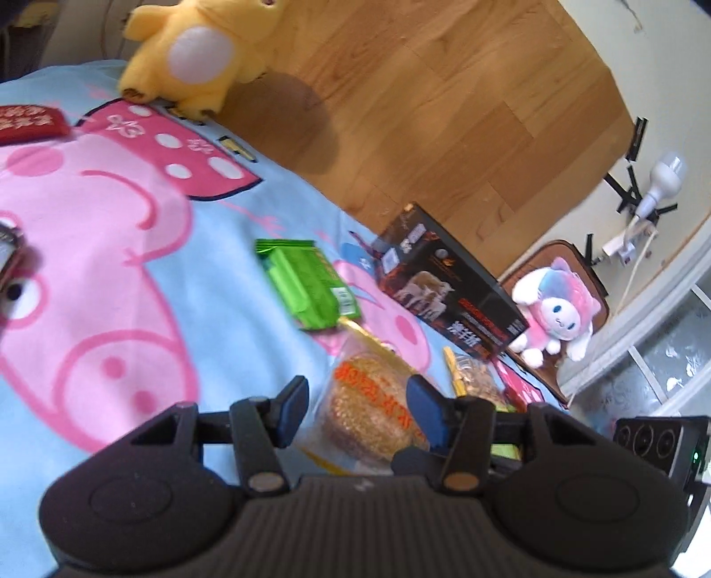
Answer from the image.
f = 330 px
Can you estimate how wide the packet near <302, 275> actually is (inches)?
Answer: 3 inches
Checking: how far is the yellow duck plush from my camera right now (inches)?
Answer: 9 inches
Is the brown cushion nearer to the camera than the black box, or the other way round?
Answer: the black box
